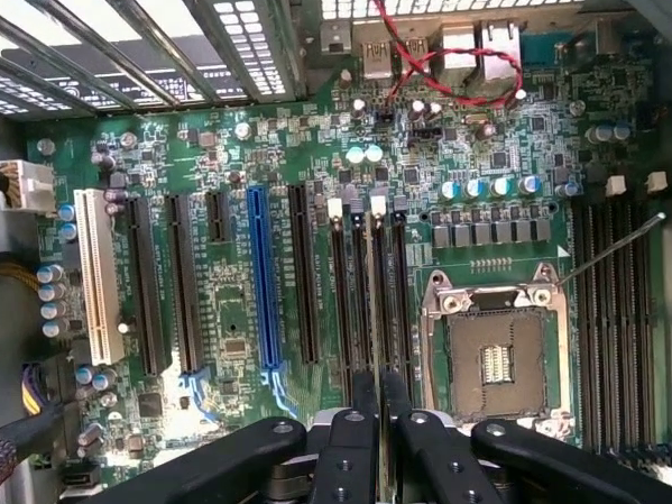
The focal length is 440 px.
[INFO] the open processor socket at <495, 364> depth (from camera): 23 cm
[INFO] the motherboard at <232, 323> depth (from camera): 23 cm
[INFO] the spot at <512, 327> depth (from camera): 23 cm
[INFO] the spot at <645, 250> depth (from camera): 23 cm
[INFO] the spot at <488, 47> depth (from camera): 20 cm
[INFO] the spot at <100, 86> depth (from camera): 19 cm
